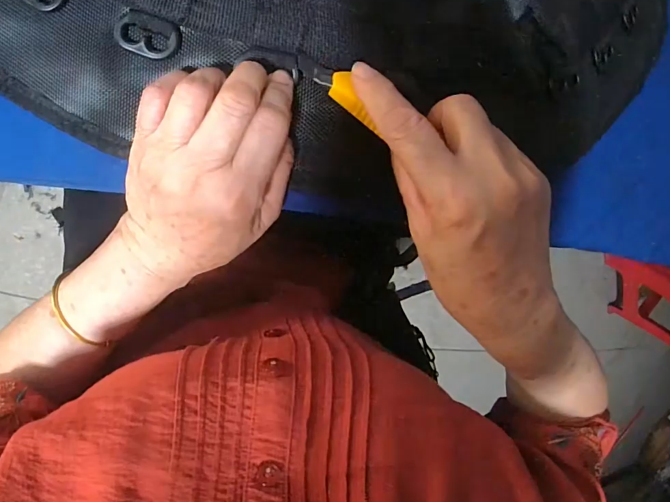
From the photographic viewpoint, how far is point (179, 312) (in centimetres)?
31.2

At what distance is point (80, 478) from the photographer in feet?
0.493

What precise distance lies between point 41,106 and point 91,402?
0.184 m

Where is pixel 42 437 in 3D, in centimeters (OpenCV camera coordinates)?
(-13.8, 9.9, 15.6)

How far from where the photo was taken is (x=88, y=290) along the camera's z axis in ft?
0.780

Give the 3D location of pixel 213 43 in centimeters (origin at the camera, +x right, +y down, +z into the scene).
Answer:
(-6.6, -12.4, 21.9)

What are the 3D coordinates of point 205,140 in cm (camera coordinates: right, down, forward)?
(-6.2, -5.5, 19.3)

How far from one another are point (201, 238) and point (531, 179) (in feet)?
0.588

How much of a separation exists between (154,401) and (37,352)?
5.05 inches

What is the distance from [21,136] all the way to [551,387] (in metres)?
0.404

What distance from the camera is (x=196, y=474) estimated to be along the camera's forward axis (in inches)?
6.84

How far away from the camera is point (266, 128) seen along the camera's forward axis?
0.202m

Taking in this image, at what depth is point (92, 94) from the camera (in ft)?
0.682

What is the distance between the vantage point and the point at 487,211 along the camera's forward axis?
0.186m

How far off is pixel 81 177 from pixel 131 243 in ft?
0.180

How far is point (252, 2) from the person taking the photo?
214mm

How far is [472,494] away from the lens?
0.197 metres
